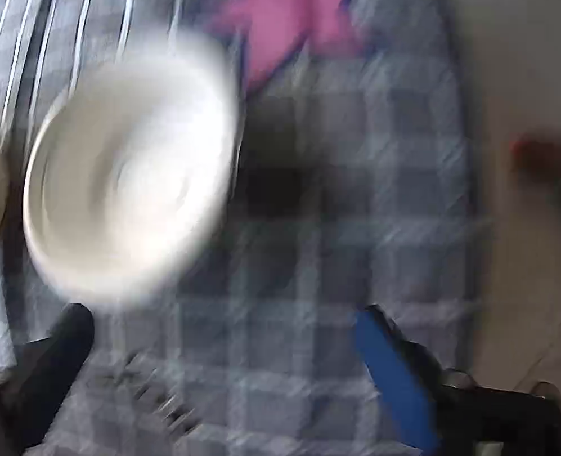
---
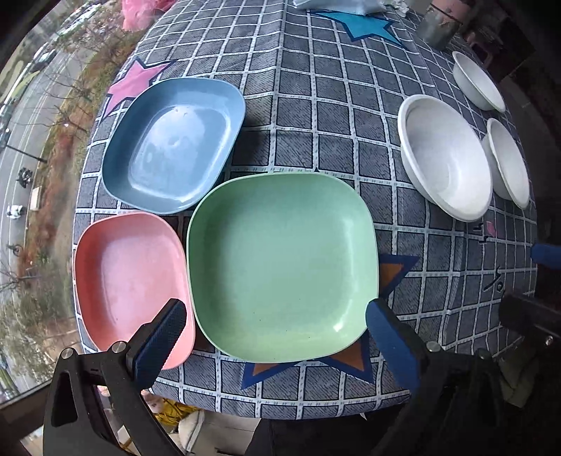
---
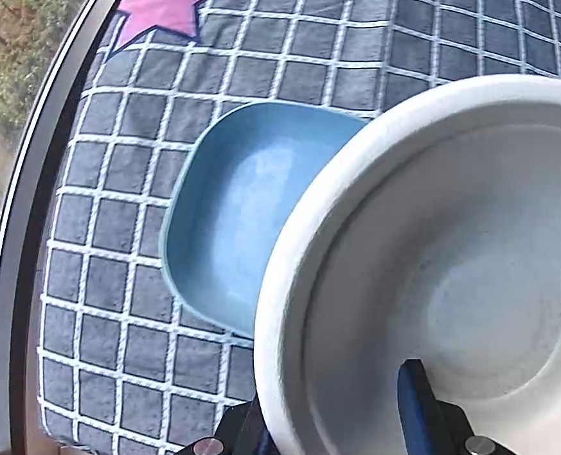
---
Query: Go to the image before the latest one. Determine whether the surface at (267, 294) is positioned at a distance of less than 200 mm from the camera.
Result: yes
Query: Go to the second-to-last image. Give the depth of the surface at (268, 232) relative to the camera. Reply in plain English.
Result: Close to 171 mm.
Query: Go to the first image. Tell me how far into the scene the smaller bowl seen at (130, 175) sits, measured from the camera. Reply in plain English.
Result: 198 mm from the camera.
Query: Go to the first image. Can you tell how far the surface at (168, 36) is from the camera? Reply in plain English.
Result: Its depth is about 202 mm.
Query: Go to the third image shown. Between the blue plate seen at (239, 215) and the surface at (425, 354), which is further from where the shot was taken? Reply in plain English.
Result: That's the blue plate seen at (239, 215).
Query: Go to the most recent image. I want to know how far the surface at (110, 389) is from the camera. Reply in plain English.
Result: The camera is 256 mm from the surface at (110, 389).
